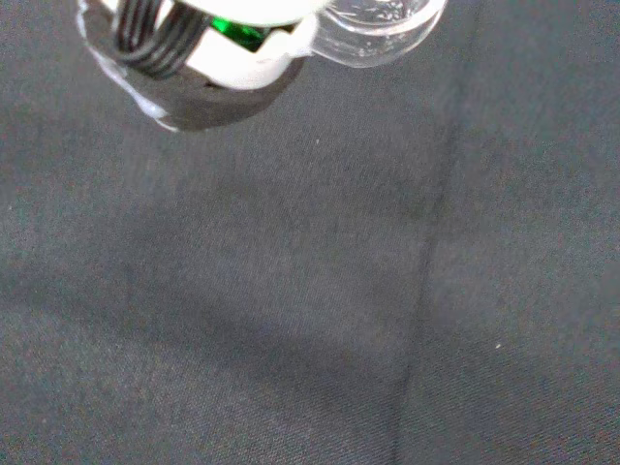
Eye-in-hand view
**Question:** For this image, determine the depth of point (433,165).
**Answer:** 212 millimetres

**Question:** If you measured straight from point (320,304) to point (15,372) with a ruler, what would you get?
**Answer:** 88 millimetres

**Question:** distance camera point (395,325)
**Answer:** 181 millimetres

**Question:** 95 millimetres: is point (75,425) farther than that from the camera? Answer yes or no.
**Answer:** yes

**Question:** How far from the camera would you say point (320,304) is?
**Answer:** 182 millimetres

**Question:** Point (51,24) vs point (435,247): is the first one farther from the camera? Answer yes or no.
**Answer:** yes

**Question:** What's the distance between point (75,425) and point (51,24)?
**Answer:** 154 millimetres

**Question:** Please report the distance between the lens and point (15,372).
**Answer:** 165 millimetres

